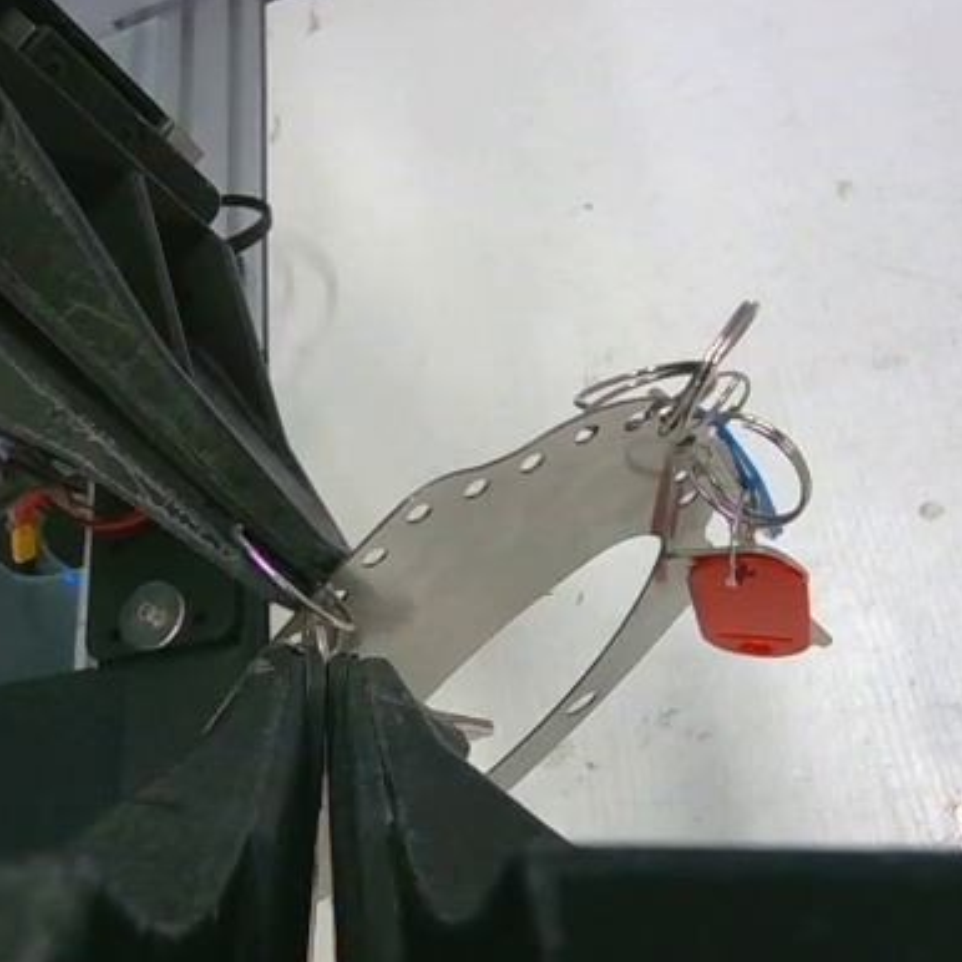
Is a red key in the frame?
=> yes
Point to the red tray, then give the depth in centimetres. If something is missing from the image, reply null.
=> null
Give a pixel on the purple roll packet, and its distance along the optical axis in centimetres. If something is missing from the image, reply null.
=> null
